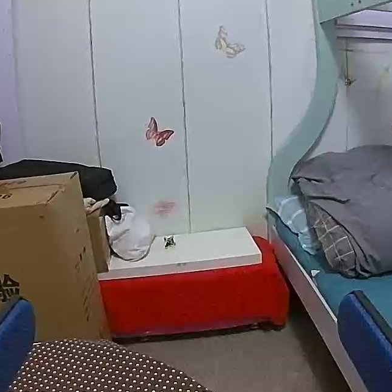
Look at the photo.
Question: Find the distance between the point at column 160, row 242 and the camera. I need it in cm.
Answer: That's 176 cm.

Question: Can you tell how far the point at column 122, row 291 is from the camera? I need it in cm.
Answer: About 148 cm.

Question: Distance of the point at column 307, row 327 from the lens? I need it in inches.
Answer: About 64 in from the camera.

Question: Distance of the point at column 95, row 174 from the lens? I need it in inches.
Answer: Roughly 62 in.

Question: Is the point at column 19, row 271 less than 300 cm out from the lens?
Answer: Yes.

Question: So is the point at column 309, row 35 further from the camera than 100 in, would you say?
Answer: No.

